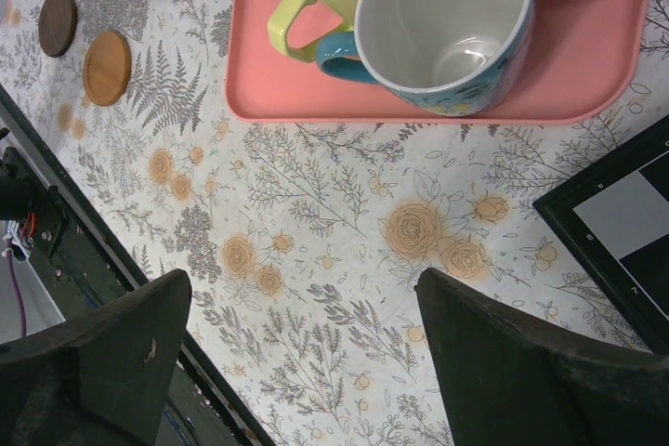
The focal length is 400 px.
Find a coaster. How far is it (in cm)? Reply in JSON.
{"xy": [109, 60], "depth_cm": 48.5}
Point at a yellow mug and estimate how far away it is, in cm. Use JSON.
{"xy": [281, 27], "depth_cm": 23.7}
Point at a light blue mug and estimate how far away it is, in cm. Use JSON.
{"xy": [437, 48], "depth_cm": 27.0}
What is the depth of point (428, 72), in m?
0.28
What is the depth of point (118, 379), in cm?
9.3
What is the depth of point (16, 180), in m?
0.57
